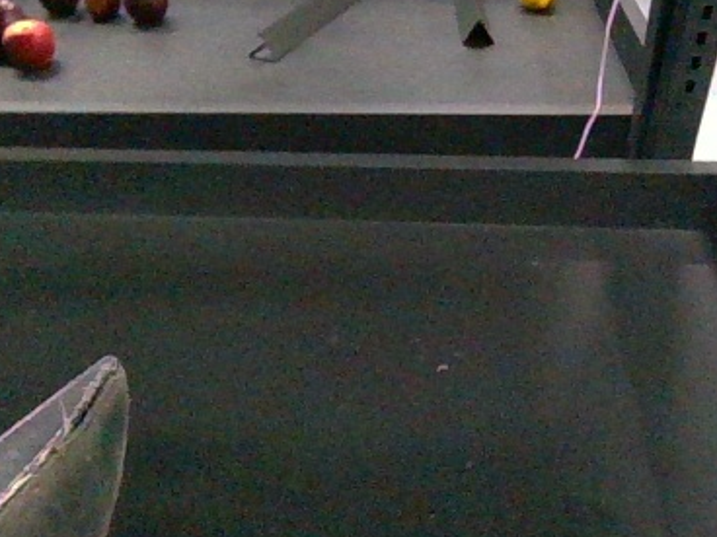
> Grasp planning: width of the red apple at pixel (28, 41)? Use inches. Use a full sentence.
To grasp the red apple at pixel (28, 41), the gripper must open about 3 in.
